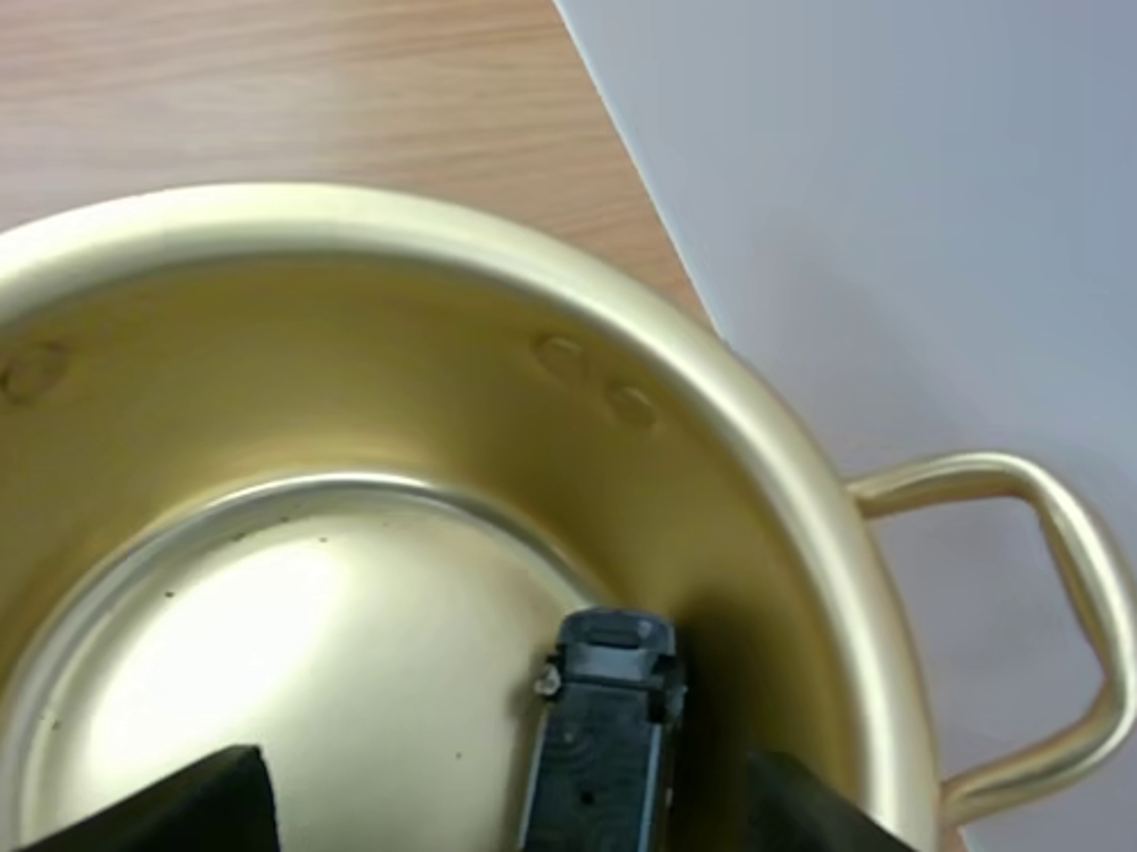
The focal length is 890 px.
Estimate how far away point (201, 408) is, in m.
0.159
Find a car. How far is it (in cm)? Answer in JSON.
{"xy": [602, 787], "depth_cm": 16.2}
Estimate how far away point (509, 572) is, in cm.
19.1
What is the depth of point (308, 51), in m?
0.224
